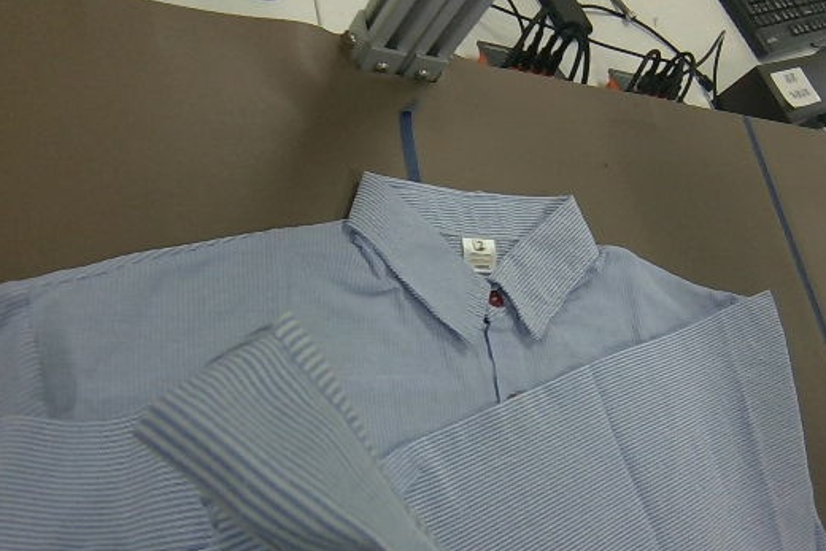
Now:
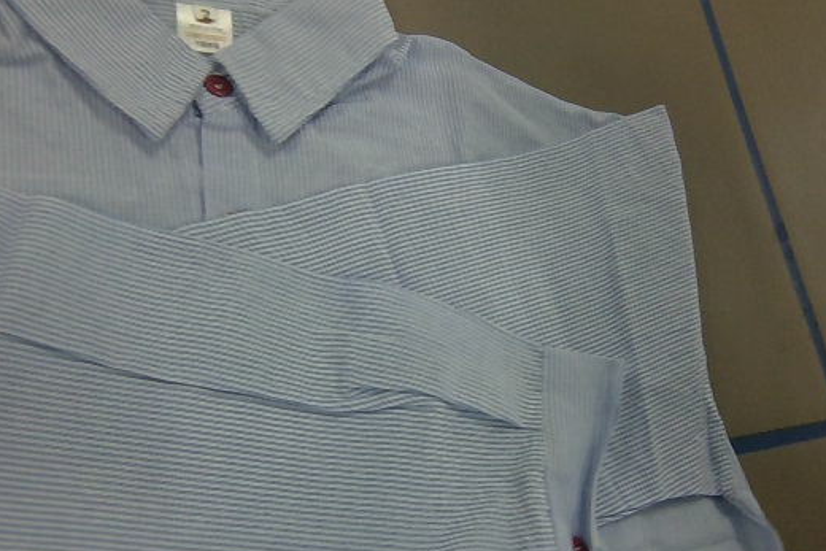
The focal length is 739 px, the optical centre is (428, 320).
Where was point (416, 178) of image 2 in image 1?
[616, 357]
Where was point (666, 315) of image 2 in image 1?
[780, 452]
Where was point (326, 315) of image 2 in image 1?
[577, 467]
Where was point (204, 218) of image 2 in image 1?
[499, 400]
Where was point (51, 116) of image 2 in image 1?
[403, 331]
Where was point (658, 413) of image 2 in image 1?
[783, 529]
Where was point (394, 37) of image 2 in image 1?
[597, 252]
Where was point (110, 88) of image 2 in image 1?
[435, 307]
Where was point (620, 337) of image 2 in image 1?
[752, 471]
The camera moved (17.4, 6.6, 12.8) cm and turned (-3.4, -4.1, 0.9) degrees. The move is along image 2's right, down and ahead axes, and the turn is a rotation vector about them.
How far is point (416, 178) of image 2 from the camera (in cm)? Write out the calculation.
In image 1: (616, 357)
Lens distortion: small
Without the rotation = (616, 357) rotated by (3.4, 4.1, -0.9) degrees = (673, 310)
Disparity in x = 673 - 416 = 257 px
Pixels from centre = 673 - 428 = 245 px
Depth = (focal length * move right - pixels from centre * move ahead) / disparity = (739 * 17.4 - 245 * 12.8) / 257 = (12858.6 - 3136) / 257 = 9722.6 / 257 = 37.8 cm
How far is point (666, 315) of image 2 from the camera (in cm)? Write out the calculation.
In image 1: (780, 452)
Lens distortion: small
Without the rotation = (780, 452) rotated by (3.4, 4.1, -0.9) degrees = (846, 405)
Disparity in x = 846 - 666 = 180 px
Pixels from centre = 846 - 428 = 418 px
Depth = (focal length * move right - pixels from centre * move ahead) / disparity = (739 * 17.4 - 418 * 12.8) / 180 = (12858.6 - 5350.4) / 180 = 7508.2 / 180 = 41.7 cm
